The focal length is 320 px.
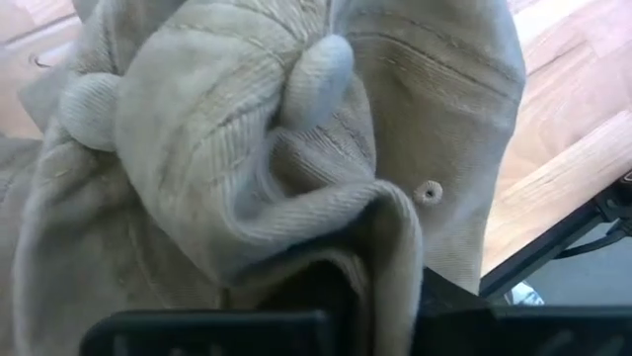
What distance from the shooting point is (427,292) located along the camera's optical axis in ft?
0.208

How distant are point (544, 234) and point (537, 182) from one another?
0.143ft

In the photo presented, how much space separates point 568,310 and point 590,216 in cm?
30.3

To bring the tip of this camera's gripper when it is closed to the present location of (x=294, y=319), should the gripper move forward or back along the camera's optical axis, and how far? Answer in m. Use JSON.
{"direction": "back", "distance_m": 0.074}

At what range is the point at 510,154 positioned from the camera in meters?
0.265

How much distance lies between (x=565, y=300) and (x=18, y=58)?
46.9 centimetres

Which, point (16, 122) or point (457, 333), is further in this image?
point (16, 122)

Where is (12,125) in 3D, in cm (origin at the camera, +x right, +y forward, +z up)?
(-22.6, 23.3, 4.2)

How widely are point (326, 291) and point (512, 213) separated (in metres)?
0.252

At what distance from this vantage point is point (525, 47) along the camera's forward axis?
0.272 metres

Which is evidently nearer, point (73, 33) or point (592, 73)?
point (73, 33)

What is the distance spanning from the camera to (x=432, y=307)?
0.189 feet

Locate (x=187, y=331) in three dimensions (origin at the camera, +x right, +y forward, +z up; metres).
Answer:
(-0.015, 0.036, -0.017)

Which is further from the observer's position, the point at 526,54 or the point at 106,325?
the point at 526,54

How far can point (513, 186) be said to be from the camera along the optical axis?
263mm

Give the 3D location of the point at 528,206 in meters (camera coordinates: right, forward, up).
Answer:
(0.174, 0.263, -0.020)

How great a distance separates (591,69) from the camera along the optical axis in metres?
0.276

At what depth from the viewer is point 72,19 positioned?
9.55 inches

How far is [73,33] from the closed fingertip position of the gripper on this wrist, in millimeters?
272

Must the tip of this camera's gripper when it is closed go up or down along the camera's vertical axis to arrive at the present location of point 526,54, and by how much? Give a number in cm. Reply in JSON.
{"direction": "up", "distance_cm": 12.8}

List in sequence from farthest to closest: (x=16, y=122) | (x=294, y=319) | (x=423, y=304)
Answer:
(x=16, y=122)
(x=423, y=304)
(x=294, y=319)

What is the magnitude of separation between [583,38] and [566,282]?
0.211 m

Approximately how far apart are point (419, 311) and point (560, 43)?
0.324 meters

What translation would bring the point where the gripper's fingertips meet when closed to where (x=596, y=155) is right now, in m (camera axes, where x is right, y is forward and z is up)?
(0.229, 0.162, 0.041)

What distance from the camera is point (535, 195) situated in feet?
0.866

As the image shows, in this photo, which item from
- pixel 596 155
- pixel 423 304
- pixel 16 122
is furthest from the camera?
pixel 596 155

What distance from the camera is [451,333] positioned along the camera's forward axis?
1.79 inches
